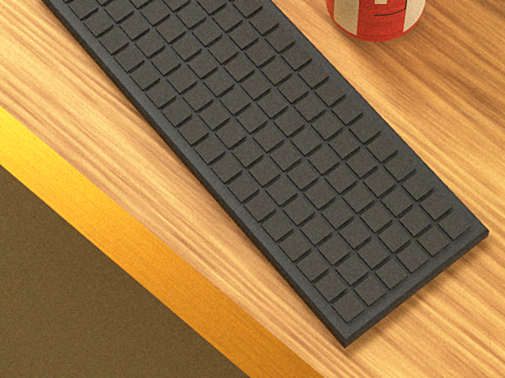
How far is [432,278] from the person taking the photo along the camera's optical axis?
1051 mm

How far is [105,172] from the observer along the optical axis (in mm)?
1096

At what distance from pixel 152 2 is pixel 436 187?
0.826ft

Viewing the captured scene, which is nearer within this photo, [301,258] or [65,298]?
[65,298]

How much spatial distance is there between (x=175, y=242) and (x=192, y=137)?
0.076 m

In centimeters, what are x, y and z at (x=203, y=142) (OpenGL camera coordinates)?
(-3.4, 3.3, -108.5)

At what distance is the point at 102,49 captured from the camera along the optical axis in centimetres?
112.1

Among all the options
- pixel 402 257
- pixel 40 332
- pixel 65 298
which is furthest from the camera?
pixel 402 257

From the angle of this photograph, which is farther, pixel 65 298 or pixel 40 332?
pixel 40 332

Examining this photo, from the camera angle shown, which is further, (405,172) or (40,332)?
(405,172)

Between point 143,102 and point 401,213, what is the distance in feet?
0.663

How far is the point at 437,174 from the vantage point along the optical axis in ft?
3.573

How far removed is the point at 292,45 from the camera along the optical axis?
1.119 m

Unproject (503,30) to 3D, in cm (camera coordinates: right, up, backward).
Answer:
(18.5, 11.8, -113.6)

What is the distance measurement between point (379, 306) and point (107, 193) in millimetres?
210

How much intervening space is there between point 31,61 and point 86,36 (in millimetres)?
45

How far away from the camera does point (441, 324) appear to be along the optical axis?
3.423ft

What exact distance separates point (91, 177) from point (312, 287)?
0.181 metres

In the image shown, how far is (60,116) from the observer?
111.5 cm

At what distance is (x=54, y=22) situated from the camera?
1148 millimetres

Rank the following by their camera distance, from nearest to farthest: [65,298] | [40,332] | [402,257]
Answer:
1. [65,298]
2. [40,332]
3. [402,257]

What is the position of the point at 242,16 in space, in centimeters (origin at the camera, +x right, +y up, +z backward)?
(-0.7, 12.7, -113.0)

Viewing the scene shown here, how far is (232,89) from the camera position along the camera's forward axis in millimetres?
1105
